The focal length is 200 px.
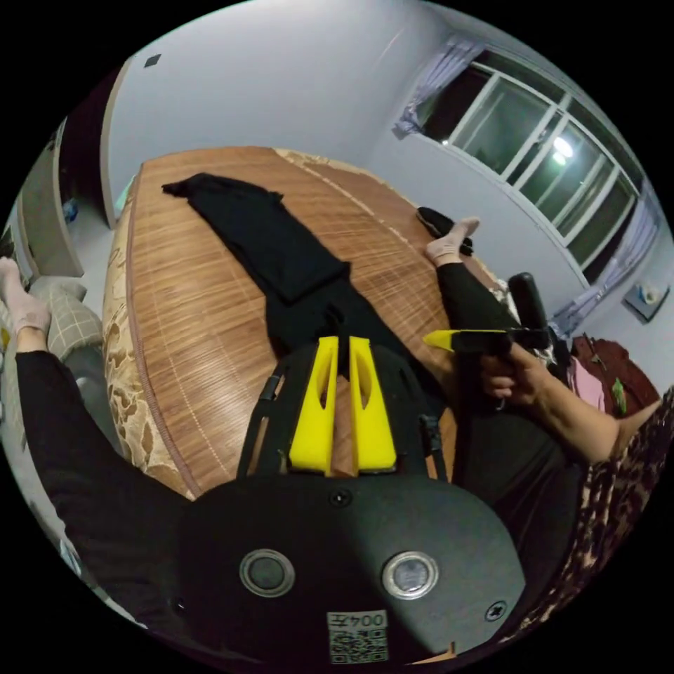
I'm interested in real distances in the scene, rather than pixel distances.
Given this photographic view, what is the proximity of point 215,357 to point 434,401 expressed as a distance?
0.423 metres

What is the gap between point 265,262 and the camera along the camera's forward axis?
0.402 metres

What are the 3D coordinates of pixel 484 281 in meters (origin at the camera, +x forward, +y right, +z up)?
(1.019, 0.908, 0.394)

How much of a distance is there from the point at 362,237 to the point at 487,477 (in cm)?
76.3

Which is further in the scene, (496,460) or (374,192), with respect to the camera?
(374,192)

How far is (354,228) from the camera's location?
26.00 inches

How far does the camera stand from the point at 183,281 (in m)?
0.305

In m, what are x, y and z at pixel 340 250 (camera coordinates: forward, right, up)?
(0.547, 0.001, 0.275)

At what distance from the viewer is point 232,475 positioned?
19.8cm

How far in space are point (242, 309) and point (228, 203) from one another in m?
0.437

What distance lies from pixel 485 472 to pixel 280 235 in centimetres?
72.1

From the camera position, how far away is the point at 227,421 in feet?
0.766

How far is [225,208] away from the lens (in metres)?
0.454

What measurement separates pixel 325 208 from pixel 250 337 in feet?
2.101

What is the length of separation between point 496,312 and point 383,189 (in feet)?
4.527

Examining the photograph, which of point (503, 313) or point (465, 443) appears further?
point (503, 313)

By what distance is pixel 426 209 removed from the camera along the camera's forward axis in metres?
1.103

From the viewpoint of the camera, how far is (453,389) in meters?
0.443

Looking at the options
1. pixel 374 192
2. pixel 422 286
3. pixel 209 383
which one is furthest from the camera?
pixel 374 192

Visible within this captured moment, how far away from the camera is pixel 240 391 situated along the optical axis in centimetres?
26.1

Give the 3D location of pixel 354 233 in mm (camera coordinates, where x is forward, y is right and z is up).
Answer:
(636, 51, 388)

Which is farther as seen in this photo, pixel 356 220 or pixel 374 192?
pixel 374 192

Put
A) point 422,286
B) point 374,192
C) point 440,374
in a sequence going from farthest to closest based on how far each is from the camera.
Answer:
point 374,192, point 422,286, point 440,374
